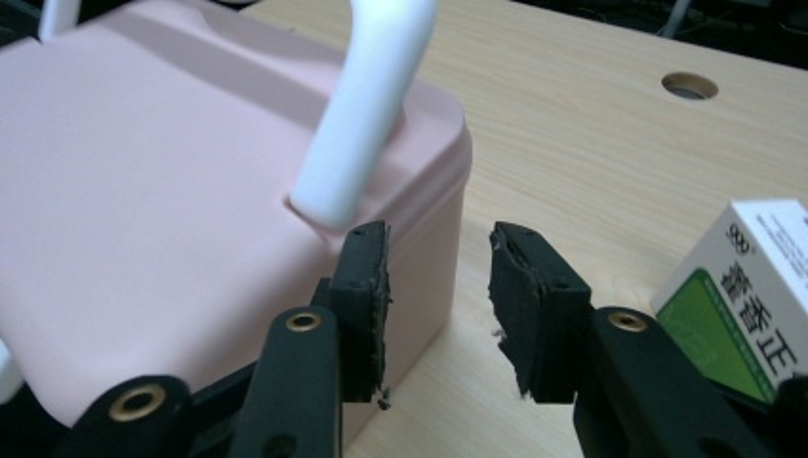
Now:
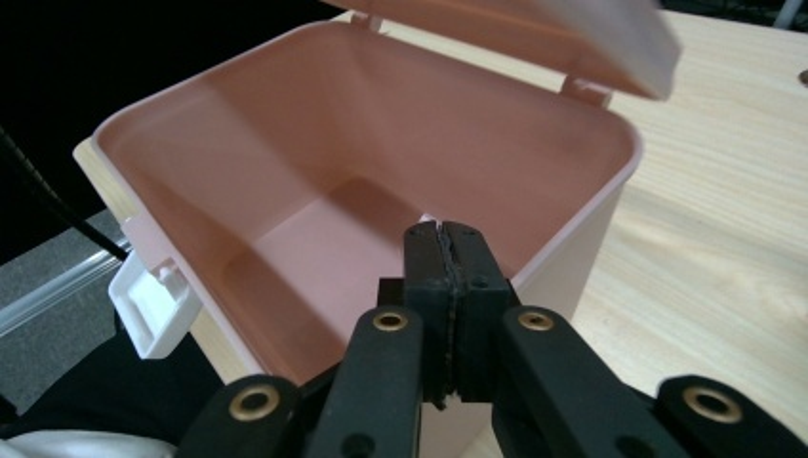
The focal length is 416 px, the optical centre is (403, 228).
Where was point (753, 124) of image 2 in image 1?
[623, 126]
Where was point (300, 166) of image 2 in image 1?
hidden
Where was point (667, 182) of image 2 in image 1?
[546, 182]
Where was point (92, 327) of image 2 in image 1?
out of view
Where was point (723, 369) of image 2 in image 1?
hidden
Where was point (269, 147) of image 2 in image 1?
hidden
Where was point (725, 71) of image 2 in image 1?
[603, 74]
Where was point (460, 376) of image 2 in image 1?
on the gripper
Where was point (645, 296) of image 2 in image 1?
hidden
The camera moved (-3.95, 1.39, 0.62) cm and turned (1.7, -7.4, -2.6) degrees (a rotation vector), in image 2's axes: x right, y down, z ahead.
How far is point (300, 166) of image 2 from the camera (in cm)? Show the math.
In image 1: hidden, so can't triangulate
Depth ≈ 30.5 cm
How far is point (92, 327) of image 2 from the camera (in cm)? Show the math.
In image 1: out of view, so can't triangulate
Depth ≈ 104.7 cm
